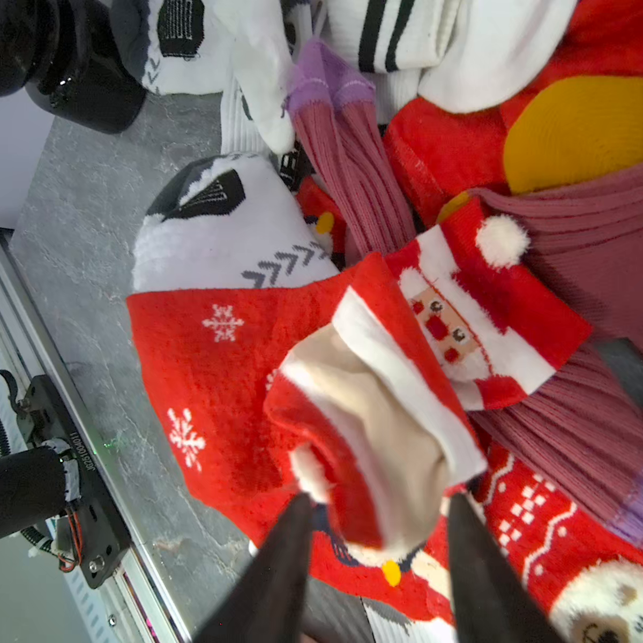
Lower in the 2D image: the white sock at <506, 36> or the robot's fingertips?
The robot's fingertips
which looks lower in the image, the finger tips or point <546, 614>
Point <546, 614>
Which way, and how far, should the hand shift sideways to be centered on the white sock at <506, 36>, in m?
Right by 0.048 m
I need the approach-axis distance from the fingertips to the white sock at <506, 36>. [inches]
Approx. 3.9 in
